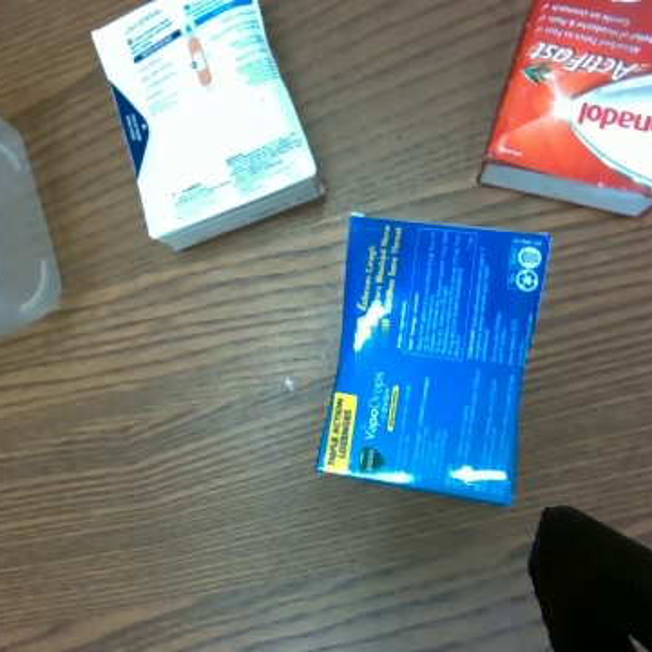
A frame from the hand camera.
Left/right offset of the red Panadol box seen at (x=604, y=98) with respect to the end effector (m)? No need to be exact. right by 0.14
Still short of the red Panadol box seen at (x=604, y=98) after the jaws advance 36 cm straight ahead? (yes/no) No
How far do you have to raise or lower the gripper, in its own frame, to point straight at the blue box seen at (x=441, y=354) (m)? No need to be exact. down by 0.04
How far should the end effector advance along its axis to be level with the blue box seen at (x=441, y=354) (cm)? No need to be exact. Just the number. 14
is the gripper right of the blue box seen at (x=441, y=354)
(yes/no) No
